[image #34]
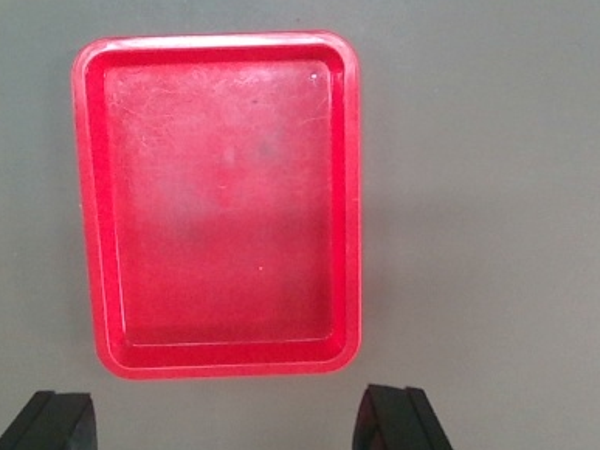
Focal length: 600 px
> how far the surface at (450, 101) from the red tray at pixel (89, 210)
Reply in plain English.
The estimated distance from the red tray at pixel (89, 210) to the surface at (450, 101) is 36.5 cm.
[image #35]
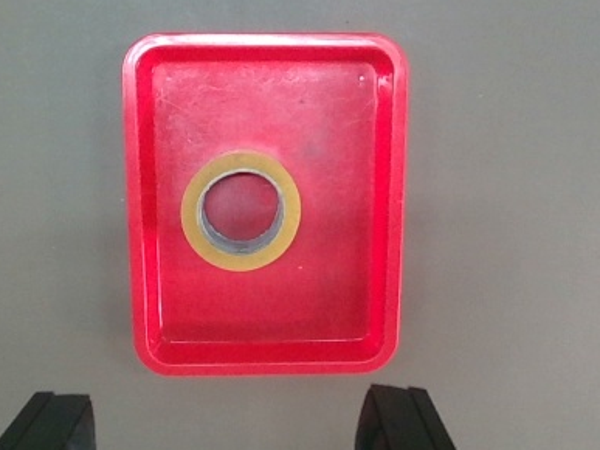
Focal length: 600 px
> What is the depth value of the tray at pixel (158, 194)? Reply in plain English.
Measured from the camera, the tray at pixel (158, 194) is 59.2 cm away.
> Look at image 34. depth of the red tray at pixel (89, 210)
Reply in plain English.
Looking through the camera, the red tray at pixel (89, 210) is about 56.6 cm away.
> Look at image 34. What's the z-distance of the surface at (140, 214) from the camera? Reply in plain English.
Along the camera's viewing axis, the surface at (140, 214) is 59.4 cm out.
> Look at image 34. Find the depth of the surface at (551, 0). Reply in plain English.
The surface at (551, 0) is at a depth of 57.5 cm.
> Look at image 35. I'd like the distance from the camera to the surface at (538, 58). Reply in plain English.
The z-distance from the camera to the surface at (538, 58) is 59.3 cm.
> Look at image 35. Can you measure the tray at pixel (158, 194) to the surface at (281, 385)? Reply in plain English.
Straight-line distance, the tray at pixel (158, 194) to the surface at (281, 385): 24.0 cm.
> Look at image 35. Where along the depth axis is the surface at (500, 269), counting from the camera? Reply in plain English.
The surface at (500, 269) is at a depth of 63.5 cm.
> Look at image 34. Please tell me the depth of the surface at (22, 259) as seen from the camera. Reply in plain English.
In camera coordinates, the surface at (22, 259) has a depth of 59.6 cm.
